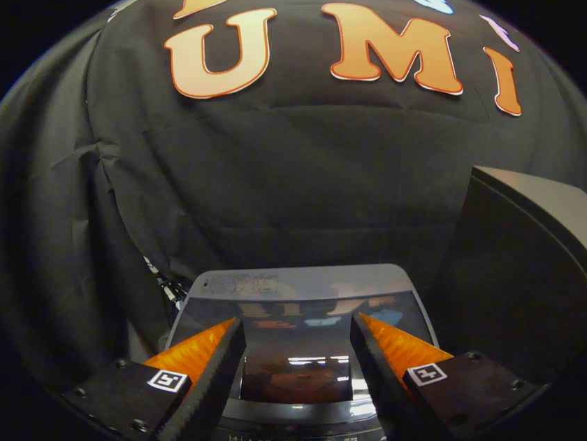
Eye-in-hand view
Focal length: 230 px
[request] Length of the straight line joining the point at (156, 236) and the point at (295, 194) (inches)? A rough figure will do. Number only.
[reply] 19
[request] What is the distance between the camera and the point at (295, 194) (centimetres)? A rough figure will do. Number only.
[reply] 59
